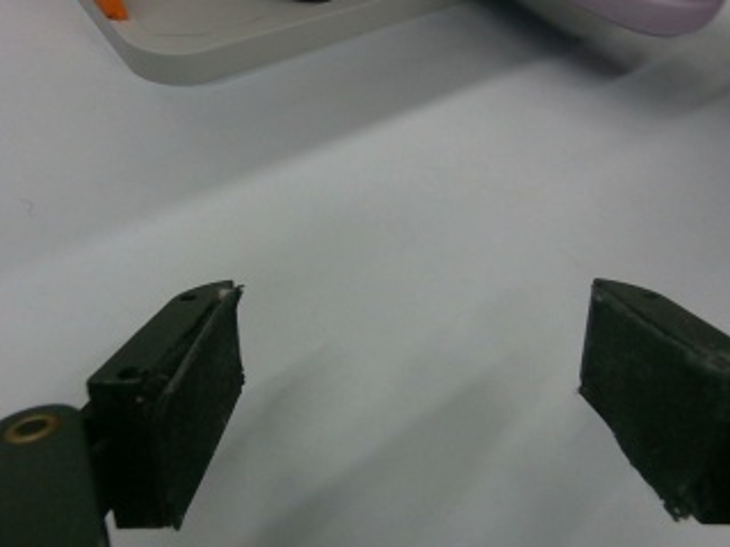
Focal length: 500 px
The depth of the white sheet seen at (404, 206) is 15 cm.
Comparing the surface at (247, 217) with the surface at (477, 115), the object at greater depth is the surface at (477, 115).
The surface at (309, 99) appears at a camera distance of 18 cm.
